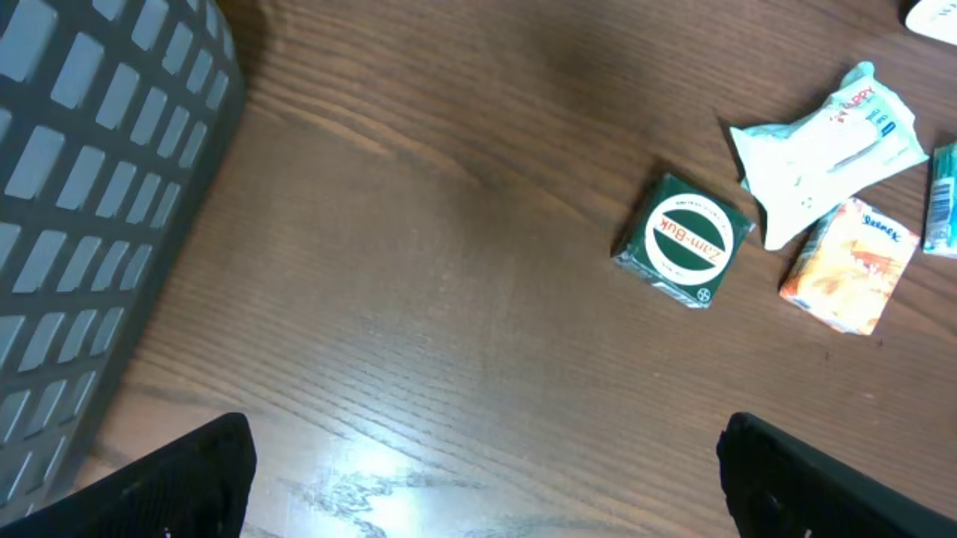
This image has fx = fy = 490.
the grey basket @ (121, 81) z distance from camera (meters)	0.192
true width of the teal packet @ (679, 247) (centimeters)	6.2
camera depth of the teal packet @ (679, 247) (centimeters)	29.6
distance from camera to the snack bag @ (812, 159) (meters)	0.301
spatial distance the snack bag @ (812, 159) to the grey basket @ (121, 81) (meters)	0.368
